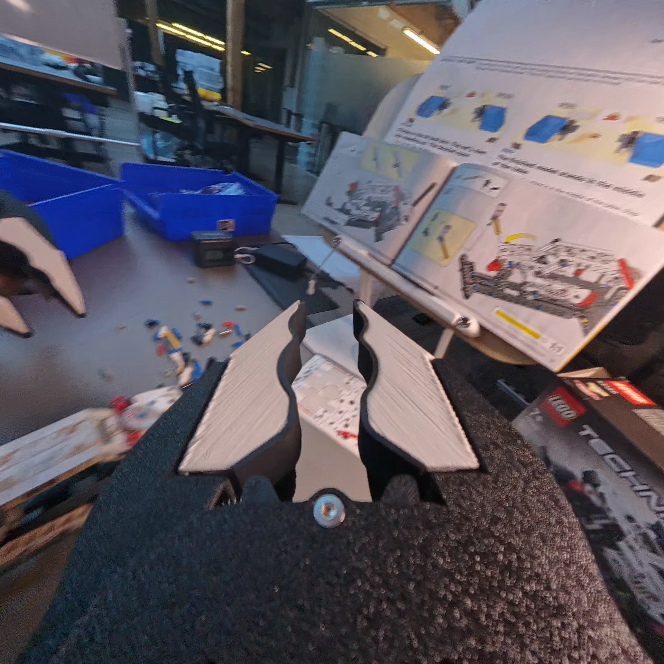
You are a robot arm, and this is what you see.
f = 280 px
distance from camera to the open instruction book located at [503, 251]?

I'd estimate 25.9 centimeters.

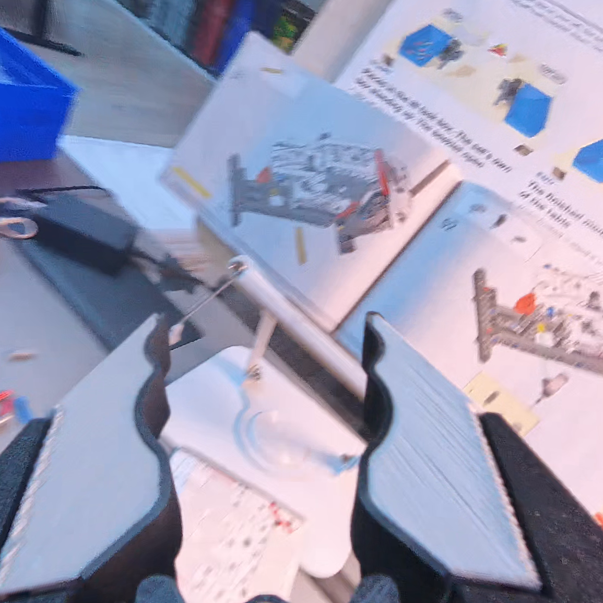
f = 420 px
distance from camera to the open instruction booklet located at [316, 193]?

I'd estimate 30.1 centimeters.

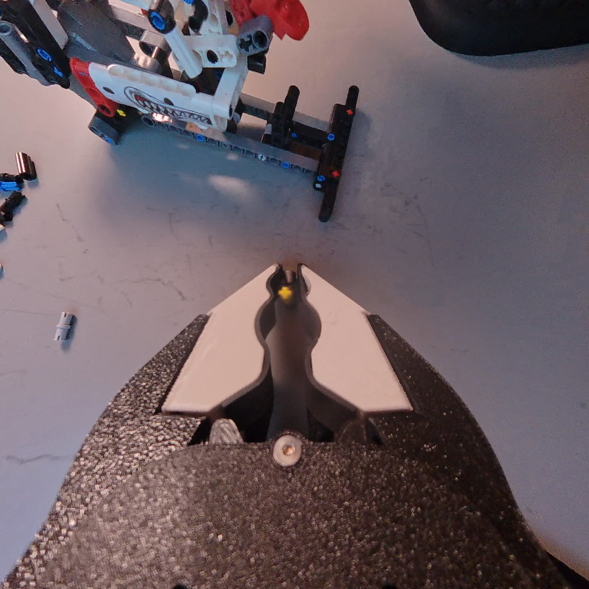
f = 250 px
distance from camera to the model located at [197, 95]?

I'd estimate 11.4 centimeters.

